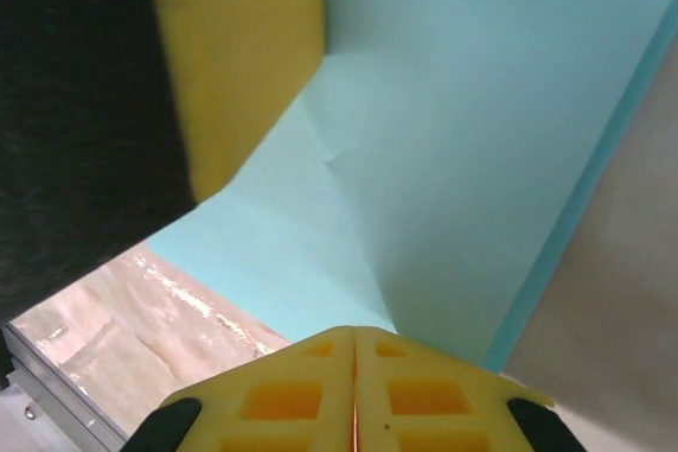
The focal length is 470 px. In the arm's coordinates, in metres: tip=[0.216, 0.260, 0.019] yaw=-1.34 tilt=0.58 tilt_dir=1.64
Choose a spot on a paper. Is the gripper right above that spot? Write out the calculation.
Paper: at (451, 119)
Spot straight below the gripper: (391, 311)
Offset right in the picture: about 0.011 m
Offset up in the picture: about 0.046 m
Picture right, in the arm's axes = (cos(yaw), sin(yaw)) = (cos(-1.34), sin(-1.34)) = (0.229, -0.973)
Picture up, in the arm's axes = (-sin(yaw), cos(yaw)) = (0.973, 0.229)
Move = offset right * picture right + offset up * picture up = 0.011 * (0.229, -0.973) + 0.046 * (0.973, 0.229) = (0.047, 0.000) m
New position = tip + move = (0.216, 0.260) + (0.047, 0.000) = (0.263, 0.260) m
Distance to move = sqrt(0.047^2 + 0.000^2) = 0.047 m
Lined up (within 0.02 m)? 0.047 >= 0.02, so no
